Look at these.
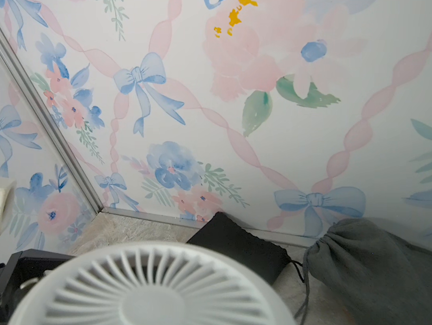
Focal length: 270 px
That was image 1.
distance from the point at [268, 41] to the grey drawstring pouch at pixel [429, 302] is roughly 0.36 metres
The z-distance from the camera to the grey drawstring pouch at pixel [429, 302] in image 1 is 0.40 metres.
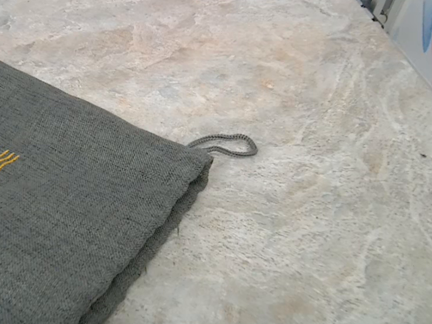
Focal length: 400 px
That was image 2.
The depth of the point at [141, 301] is 0.20 metres.
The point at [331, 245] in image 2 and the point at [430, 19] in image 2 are 0.29 metres apart.
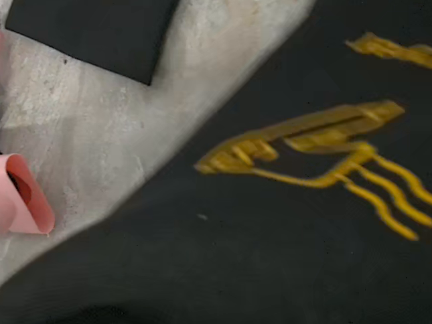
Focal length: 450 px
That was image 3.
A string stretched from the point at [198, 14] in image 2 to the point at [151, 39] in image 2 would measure 0.07 metres.
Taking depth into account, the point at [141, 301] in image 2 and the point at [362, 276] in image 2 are 0.12 metres apart.
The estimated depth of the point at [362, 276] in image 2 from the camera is 0.23 metres.
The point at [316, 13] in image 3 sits 0.28 metres from the camera.
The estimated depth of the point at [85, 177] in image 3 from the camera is 0.37 metres.
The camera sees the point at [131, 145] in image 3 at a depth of 0.34 metres.
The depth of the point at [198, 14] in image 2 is 0.43 metres.
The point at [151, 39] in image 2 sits 0.38 metres from the camera.
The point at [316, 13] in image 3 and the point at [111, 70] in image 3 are 0.16 metres apart.
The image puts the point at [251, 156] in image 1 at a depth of 0.51 metres.
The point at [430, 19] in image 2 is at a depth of 0.43 metres.
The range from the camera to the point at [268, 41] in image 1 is 0.39 metres.
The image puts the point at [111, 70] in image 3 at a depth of 0.36 metres.
